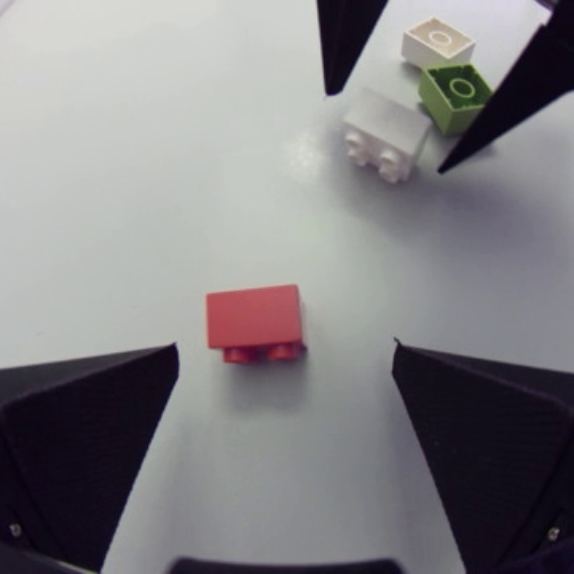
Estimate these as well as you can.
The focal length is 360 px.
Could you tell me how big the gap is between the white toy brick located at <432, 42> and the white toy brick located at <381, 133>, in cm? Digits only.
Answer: 6
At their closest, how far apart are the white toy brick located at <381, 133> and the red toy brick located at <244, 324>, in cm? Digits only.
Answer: 6
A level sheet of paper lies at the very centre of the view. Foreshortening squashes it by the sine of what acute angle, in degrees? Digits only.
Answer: 75
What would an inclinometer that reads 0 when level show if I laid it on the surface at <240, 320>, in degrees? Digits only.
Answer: 2
